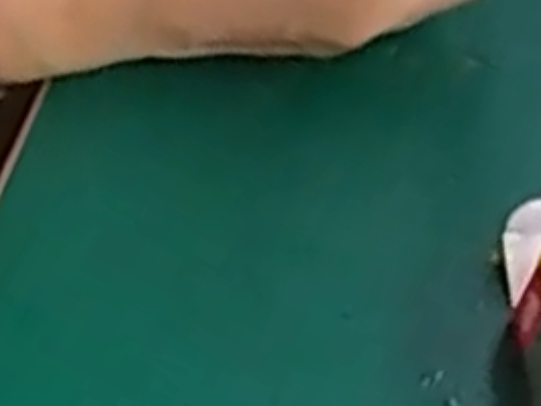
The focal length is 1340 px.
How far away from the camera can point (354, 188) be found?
39.6 cm

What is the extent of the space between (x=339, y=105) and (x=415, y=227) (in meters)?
0.05

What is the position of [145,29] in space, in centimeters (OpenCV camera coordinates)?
(-3.6, -5.0, 38.8)

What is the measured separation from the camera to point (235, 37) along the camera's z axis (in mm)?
388

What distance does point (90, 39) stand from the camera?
394mm

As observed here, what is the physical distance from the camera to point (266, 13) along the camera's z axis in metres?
0.38

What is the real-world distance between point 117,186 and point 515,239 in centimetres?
11.7

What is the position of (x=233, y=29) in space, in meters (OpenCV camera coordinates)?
(-0.010, -0.050, 0.384)

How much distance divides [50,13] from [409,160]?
0.11 m

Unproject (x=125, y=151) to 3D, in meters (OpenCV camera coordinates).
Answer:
(-0.044, -0.015, 0.404)

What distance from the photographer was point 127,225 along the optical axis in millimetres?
381

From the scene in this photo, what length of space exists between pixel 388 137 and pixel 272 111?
0.04 m

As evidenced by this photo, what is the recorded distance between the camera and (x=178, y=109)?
41.5cm

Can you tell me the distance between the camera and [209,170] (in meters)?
0.40

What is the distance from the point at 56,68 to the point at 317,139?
81mm

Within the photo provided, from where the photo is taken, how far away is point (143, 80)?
41.5cm

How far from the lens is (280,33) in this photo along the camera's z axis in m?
0.39

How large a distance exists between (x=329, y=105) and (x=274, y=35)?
0.04 m
